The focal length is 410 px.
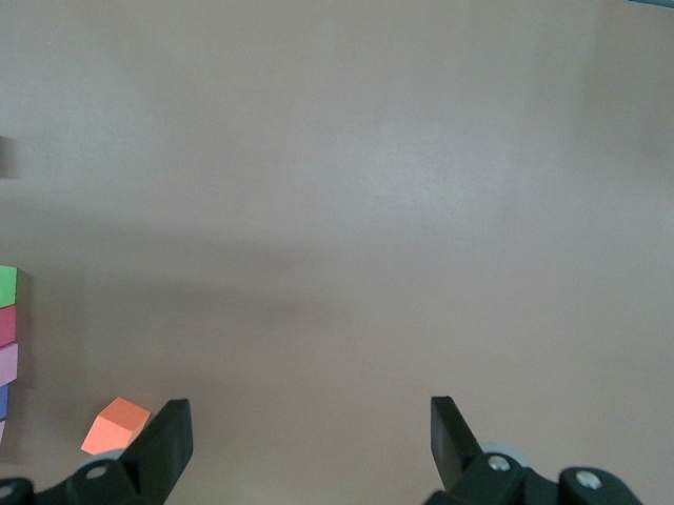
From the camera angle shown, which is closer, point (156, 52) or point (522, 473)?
point (522, 473)

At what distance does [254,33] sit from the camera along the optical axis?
0.596 meters

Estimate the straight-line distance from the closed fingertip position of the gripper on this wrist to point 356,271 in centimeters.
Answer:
47.8

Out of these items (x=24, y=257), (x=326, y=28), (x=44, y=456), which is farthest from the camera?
(x=44, y=456)

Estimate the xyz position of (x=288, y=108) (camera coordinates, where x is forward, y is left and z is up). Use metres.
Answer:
(0.610, 0.077, 0.218)

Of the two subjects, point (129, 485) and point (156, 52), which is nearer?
point (129, 485)

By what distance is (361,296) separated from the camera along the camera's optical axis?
0.645m

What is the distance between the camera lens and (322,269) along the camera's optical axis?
640 millimetres

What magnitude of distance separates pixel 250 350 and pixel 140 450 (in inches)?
21.87

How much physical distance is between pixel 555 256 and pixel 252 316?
0.486 meters

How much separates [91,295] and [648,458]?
37.53 inches

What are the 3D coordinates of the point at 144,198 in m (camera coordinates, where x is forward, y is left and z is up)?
(0.628, 0.302, 0.087)

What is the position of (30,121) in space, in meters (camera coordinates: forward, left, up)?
(0.614, 0.471, 0.202)

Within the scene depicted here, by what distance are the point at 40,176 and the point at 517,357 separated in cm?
80.3

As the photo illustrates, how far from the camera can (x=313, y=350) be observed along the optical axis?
0.657 m

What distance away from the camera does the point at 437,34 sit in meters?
0.594

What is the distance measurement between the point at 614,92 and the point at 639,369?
439mm

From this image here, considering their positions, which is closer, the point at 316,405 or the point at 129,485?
the point at 129,485

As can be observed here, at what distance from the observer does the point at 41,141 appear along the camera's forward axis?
24.31 inches

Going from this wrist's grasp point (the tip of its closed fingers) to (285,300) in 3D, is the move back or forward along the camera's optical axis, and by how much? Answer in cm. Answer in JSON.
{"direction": "forward", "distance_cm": 48.3}

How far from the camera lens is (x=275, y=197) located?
0.627 m

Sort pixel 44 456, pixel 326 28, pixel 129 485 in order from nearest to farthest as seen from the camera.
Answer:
1. pixel 129 485
2. pixel 326 28
3. pixel 44 456

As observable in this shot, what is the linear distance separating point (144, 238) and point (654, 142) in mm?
793

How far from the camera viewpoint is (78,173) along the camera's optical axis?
62.3cm

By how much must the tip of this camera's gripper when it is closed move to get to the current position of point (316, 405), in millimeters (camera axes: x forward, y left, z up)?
(505, 27, -190)

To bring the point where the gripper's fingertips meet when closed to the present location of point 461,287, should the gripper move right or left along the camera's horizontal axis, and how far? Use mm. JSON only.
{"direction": "right", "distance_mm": 203}

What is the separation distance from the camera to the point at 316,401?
2.192 feet
